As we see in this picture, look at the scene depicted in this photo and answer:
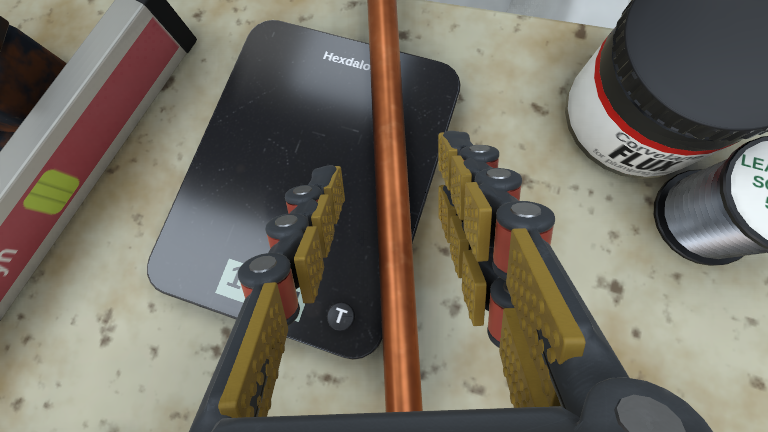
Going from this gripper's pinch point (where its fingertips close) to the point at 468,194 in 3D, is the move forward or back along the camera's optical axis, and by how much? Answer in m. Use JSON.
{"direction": "back", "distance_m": 0.048}

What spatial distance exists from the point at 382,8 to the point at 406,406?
25.9 cm

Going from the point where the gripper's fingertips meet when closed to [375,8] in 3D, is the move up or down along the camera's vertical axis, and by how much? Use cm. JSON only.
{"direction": "up", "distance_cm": 13.9}

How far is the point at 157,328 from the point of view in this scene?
271 millimetres

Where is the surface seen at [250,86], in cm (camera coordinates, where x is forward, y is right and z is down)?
(28.8, -10.0, -9.7)

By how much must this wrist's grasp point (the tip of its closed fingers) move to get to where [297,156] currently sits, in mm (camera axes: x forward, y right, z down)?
(105, -65, -35)

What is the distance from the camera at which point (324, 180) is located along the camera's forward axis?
166 millimetres

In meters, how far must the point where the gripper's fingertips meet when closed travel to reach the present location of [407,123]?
0.12

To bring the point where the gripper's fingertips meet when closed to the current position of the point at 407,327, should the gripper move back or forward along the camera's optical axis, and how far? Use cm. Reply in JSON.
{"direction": "forward", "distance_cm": 5.6}

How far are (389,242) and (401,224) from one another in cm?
1.4

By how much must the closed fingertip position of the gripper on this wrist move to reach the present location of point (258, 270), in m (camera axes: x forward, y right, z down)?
(-0.061, -0.038, 0.023)

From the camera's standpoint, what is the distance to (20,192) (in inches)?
9.75

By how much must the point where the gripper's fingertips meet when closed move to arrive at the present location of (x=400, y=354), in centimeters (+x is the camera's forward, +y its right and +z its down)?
(5.2, 0.6, 8.7)

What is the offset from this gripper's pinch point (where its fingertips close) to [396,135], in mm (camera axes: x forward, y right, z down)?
(83, 5, -45)

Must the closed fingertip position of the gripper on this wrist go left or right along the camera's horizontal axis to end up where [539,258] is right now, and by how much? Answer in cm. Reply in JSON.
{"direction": "right", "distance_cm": 3.1}

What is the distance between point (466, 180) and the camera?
13.1 centimetres

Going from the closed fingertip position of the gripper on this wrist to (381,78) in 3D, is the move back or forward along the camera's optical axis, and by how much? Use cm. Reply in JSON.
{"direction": "forward", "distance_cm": 9.1}

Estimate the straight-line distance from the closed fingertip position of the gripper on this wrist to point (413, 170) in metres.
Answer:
0.10

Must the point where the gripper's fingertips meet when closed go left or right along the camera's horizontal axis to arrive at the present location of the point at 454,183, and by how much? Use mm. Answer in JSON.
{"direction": "right", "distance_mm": 23}
